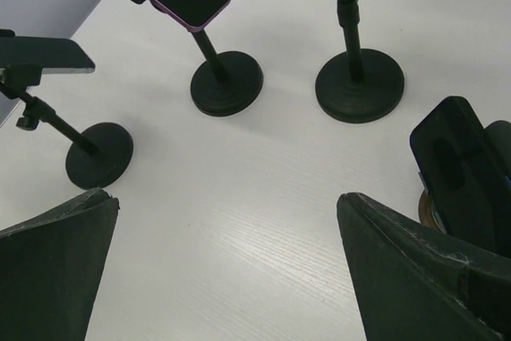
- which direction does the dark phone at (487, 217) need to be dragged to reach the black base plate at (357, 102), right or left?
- Left
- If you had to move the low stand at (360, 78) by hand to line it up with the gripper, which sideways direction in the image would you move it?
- Left
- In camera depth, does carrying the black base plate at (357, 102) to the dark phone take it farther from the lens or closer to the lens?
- Closer
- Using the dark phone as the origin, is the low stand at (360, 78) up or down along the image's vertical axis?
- Up
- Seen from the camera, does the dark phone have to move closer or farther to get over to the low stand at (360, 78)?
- Farther
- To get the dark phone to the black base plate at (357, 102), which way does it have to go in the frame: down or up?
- Up
